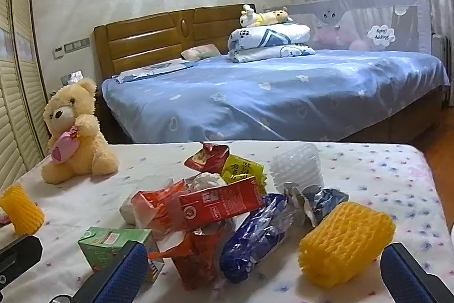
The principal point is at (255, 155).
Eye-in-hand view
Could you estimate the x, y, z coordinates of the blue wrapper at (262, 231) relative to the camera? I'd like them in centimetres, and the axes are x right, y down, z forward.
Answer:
[0.0, 6.2, 25.1]
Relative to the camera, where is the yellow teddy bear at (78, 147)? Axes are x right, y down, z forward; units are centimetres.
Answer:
[-37.1, -3.2, 47.9]
